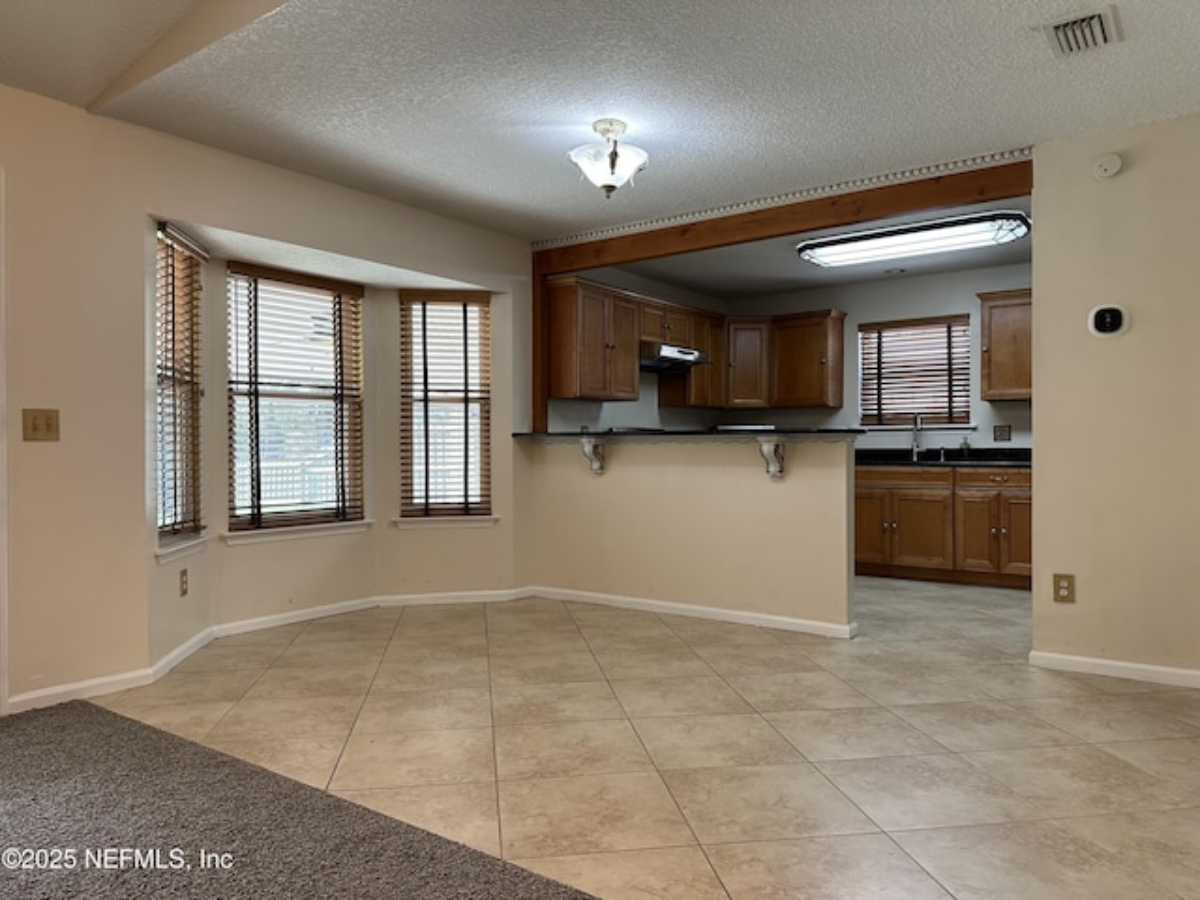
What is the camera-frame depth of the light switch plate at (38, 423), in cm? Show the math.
Edge pixels: (21, 425), (60, 425)
True size across the line of sight ≈ 14.8 cm
Size in pixels = 60 − 21 = 39 px
Focal length ≈ 780 px
Distance = focal length × true size ÷ size in pixels = 780 × 14.8 ÷ 39 = 296.0 cm
